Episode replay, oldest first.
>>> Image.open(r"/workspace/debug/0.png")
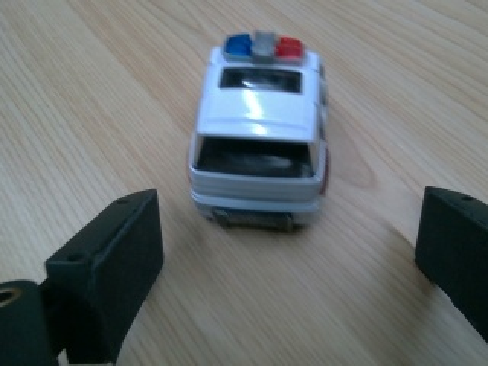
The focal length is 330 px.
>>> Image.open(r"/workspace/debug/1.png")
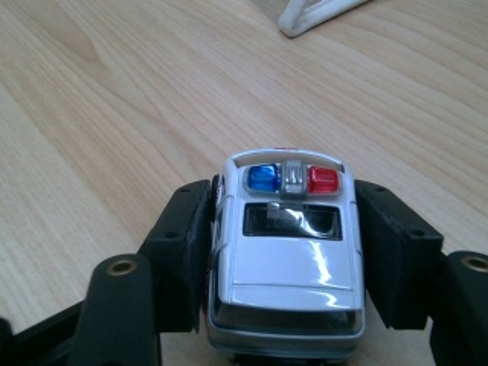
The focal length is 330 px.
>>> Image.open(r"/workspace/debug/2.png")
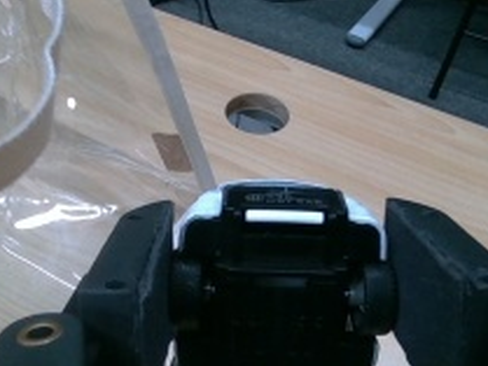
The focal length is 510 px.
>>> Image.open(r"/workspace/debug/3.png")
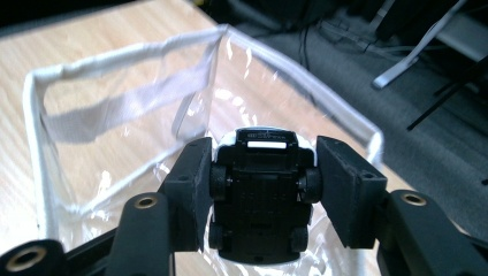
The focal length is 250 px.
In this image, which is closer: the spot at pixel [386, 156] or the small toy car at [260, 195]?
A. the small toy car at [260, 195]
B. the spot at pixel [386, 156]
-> A.
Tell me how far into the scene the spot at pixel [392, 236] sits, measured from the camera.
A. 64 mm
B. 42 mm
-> A.
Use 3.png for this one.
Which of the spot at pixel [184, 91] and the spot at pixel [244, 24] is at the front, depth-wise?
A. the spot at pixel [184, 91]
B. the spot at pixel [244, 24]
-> A.
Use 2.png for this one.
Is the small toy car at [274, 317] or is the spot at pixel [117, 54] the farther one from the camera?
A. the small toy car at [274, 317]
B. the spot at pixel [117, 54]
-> B.
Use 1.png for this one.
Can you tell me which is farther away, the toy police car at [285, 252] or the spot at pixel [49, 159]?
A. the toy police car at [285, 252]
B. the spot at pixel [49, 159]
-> B.
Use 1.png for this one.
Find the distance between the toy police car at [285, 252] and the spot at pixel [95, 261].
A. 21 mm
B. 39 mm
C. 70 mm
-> C.
